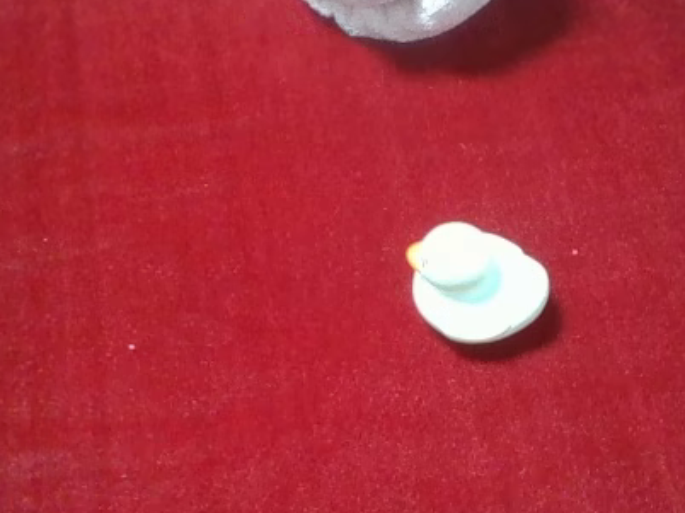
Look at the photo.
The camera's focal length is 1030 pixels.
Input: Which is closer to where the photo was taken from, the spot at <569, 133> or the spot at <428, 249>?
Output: the spot at <428, 249>
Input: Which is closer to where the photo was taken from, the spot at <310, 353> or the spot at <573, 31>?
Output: the spot at <310, 353>
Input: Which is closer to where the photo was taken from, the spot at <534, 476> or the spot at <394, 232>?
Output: the spot at <534, 476>
